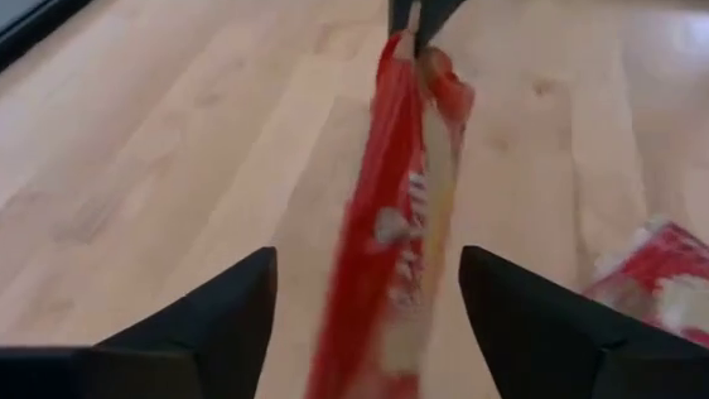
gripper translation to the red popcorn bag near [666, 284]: 7.0 inches to the right, 2.6 inches down, 4.0 inches forward
